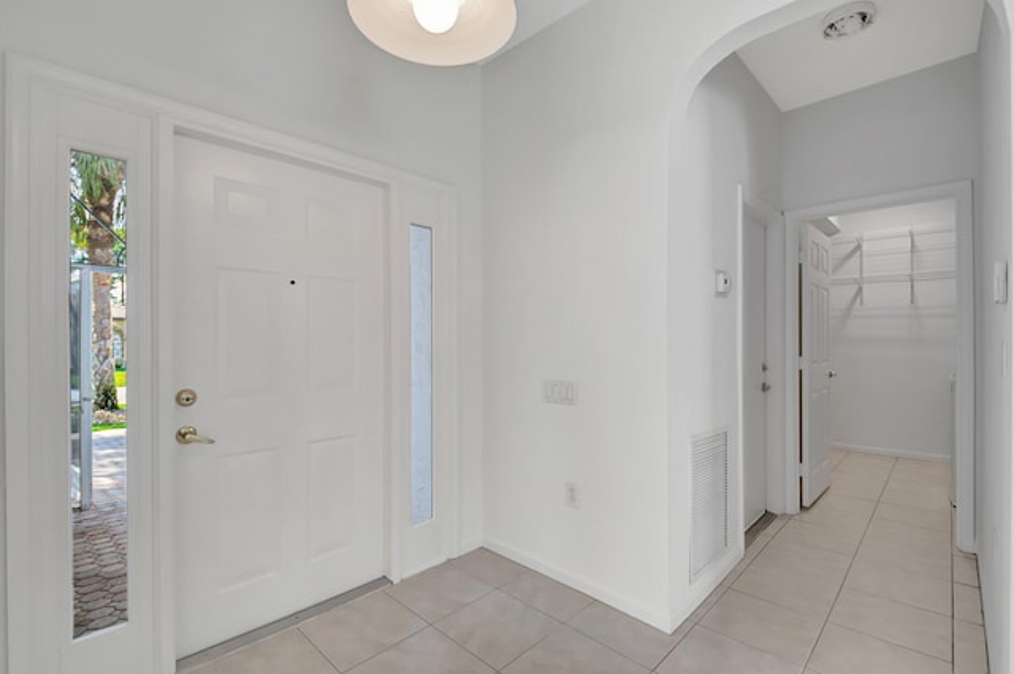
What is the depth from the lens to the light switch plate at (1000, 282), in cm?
151.4
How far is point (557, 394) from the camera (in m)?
2.44
